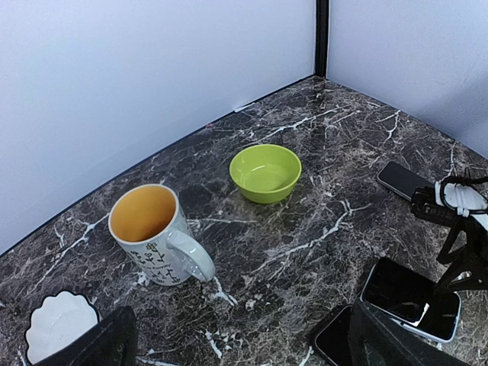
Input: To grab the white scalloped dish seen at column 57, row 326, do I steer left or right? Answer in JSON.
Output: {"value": "left"}
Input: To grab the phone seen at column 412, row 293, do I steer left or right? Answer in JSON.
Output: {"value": "right"}
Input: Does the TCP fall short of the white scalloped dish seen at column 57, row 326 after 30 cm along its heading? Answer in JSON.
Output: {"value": false}
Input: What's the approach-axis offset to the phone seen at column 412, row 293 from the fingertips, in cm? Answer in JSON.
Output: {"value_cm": 12.6}
